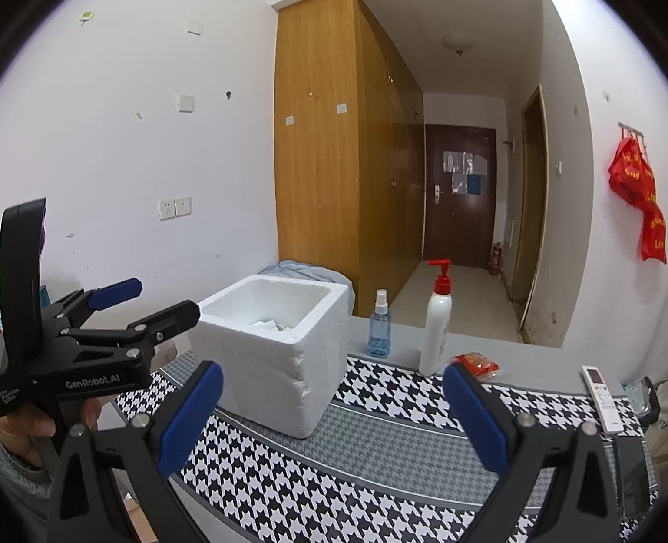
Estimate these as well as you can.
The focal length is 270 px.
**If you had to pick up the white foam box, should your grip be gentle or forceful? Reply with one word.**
Gentle

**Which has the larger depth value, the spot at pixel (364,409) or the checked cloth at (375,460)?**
The spot at pixel (364,409).

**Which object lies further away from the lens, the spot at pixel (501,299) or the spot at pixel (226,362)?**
The spot at pixel (501,299).

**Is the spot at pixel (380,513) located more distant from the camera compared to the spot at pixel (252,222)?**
No.

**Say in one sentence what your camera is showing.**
A table with a black and white patterned cover holds a white foam box, two bottles and a few small items, with a gripper in front and a hallway leading to a dark door behind.

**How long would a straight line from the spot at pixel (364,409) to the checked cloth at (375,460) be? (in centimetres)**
9.3cm.

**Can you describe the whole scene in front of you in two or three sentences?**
A table in a white-walled room is covered with a black and white houndstooth cloth, and on it are an open white foam box, a blue spray bottle, a white bottle with a red pump, a small red packet, a white remote control and a dark phone-like object. Black gripper parts with blue pads reach in from the left and the bottom, and a hand is visible at the left edge. Behind the table are tall wooden cabinets, a hallway ending in a dark brown door, and red bags hanging on the right wall.

